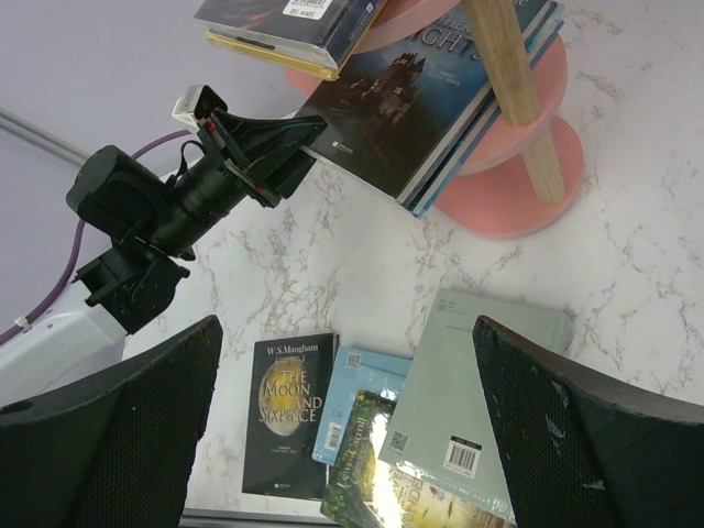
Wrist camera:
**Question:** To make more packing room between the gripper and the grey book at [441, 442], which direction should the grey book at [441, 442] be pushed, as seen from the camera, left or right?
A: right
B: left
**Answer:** A

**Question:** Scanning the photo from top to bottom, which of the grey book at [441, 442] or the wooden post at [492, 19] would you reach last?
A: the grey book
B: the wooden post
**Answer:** A

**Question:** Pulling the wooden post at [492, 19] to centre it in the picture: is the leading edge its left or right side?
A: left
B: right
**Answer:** A

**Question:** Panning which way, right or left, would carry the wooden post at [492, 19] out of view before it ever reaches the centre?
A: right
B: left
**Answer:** B

